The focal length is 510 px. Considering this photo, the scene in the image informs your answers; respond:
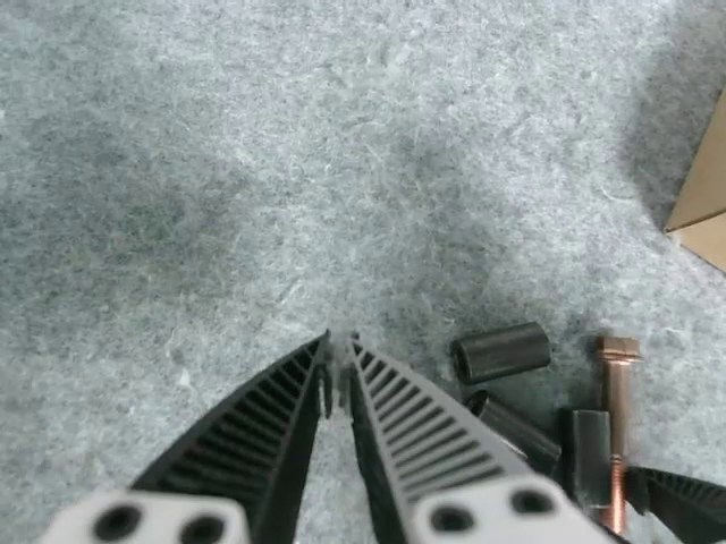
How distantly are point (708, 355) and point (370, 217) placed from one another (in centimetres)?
15.5

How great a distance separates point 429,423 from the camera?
0.10 metres

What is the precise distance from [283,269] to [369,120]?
2.88 inches

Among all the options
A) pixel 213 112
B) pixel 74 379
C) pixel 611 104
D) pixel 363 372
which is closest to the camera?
pixel 363 372

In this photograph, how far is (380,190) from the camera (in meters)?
0.21

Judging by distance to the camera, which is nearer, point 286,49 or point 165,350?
point 165,350

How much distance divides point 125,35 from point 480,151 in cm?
15.2

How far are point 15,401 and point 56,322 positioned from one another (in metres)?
0.03

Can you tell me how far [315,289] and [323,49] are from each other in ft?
0.34

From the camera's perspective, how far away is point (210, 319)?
188 mm

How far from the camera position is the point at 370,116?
0.22 metres

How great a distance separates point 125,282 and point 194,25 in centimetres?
11.0

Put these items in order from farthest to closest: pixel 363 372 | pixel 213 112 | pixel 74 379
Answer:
pixel 213 112, pixel 74 379, pixel 363 372

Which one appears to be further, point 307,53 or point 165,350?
point 307,53

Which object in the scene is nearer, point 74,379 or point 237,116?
point 74,379

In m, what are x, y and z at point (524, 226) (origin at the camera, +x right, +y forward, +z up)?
(0.068, 0.217, 0.019)

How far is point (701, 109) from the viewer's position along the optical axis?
24.6 centimetres

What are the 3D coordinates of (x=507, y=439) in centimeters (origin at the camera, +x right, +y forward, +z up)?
(5.2, 18.5, -6.1)

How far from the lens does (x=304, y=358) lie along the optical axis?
0.411 ft

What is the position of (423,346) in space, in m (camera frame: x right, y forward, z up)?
(0.023, 0.199, -0.029)

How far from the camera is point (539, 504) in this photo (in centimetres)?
7.4

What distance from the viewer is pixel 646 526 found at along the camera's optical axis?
7.81 inches

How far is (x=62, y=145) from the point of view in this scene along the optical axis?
0.19m
